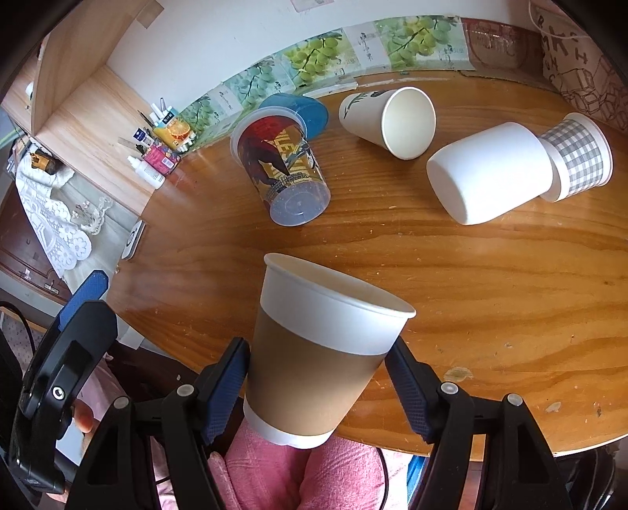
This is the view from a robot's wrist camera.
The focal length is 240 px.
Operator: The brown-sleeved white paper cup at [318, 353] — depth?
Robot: 8 cm
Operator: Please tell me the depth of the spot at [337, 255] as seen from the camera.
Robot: 20 cm
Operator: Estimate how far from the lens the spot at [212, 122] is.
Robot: 53 cm
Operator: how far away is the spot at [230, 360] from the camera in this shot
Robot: 9 cm
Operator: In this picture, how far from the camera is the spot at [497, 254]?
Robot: 14 cm
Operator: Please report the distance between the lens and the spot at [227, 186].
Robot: 33 cm
